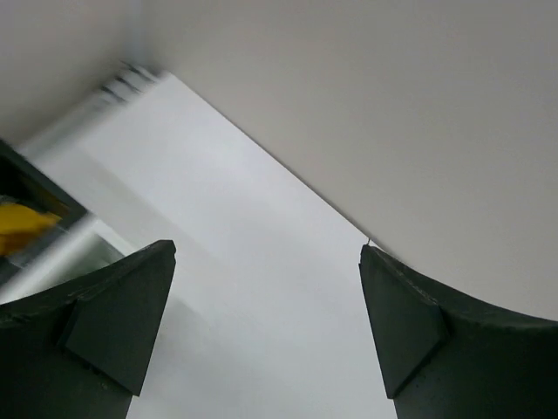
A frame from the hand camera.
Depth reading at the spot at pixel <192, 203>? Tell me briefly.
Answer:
Around 482 mm.
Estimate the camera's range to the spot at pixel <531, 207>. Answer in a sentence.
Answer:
I'd estimate 388 mm.
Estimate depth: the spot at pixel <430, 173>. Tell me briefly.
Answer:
Looks like 429 mm.
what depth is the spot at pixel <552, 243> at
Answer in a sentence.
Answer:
The camera is 409 mm from the spot at pixel <552, 243>.
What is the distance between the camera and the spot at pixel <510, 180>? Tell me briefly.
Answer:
378 mm or so.
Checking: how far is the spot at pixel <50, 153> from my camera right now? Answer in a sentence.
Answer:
It's about 441 mm away.
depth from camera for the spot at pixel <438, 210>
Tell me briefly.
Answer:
Close to 468 mm.
